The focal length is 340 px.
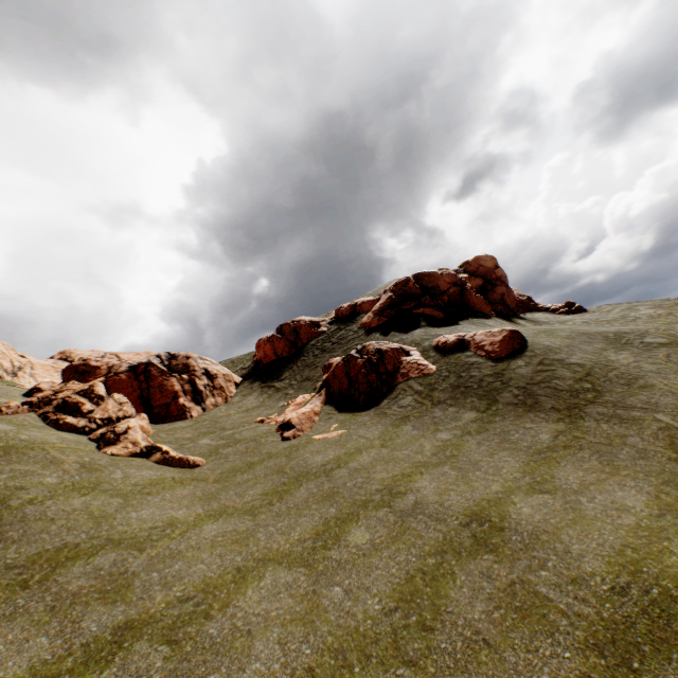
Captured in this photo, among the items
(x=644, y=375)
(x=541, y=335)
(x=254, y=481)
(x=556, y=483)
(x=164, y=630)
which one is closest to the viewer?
(x=164, y=630)

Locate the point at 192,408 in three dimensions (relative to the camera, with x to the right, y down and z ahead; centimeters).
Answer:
(-1071, 506, 2473)

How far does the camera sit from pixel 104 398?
18.7 meters

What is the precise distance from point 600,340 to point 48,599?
2460 cm

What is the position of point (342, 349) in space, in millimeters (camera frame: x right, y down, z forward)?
(302, 821, 27656)

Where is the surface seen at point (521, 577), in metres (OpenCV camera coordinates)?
(3.73, 4.88, 6.92)

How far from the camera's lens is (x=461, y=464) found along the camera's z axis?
39.0ft

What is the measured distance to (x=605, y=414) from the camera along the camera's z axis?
12602mm

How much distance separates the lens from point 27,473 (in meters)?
11.6

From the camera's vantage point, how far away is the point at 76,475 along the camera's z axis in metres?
12.2

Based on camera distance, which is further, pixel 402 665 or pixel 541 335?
pixel 541 335

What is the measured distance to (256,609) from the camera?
281 inches

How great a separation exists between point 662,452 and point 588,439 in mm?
1883

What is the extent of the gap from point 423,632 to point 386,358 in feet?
51.5

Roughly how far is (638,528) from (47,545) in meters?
14.6

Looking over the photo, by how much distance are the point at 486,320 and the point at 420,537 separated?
2278cm

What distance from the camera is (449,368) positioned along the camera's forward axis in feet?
62.9

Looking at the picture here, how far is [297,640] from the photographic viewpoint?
6.40 metres

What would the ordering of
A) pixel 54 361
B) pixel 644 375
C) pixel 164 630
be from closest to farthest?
pixel 164 630
pixel 644 375
pixel 54 361

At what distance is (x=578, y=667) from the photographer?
17.5 ft

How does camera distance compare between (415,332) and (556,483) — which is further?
(415,332)

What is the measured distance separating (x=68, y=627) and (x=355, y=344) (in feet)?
72.1
